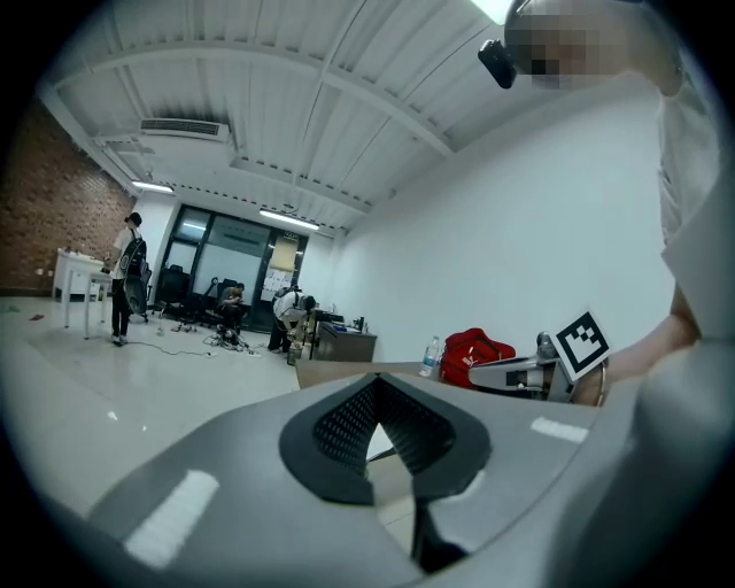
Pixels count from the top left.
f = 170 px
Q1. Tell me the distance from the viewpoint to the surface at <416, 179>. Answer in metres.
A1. 1.915

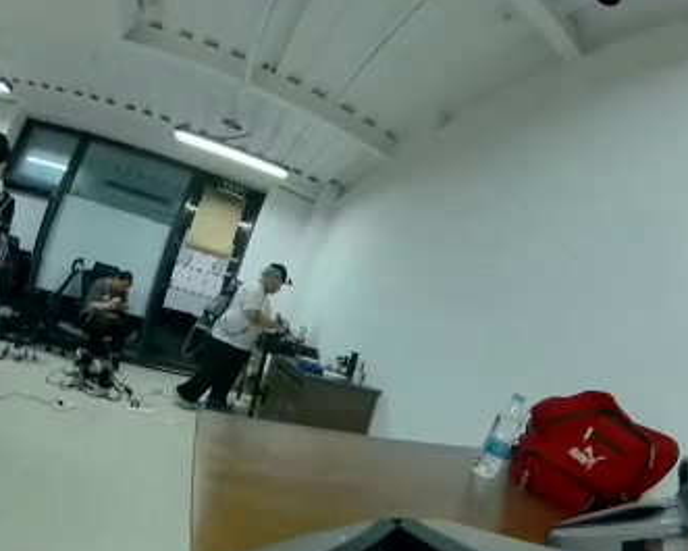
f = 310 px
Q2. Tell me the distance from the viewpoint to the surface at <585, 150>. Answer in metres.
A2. 1.125

